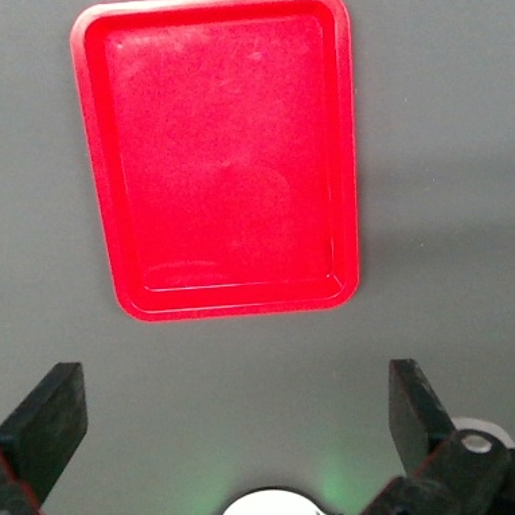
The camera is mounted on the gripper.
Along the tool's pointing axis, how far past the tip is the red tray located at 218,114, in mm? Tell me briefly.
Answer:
Around 385 millimeters forward.
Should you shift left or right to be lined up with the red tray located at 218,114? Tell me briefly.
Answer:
Left, that's it.
